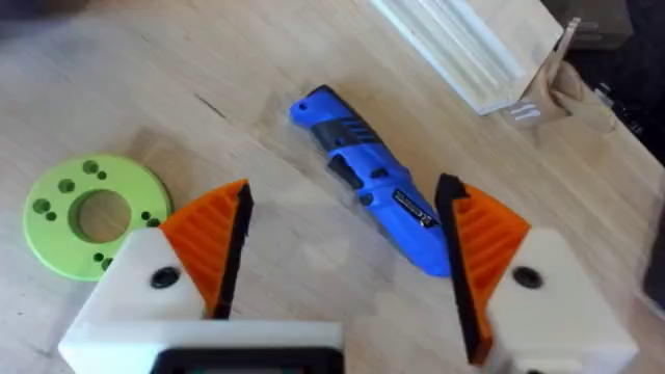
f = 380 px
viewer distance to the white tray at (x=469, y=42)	398 mm
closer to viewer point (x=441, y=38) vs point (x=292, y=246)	point (x=292, y=246)
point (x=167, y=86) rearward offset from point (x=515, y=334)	217 mm
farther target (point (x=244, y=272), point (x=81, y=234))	point (x=244, y=272)
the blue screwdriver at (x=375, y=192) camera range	333 mm
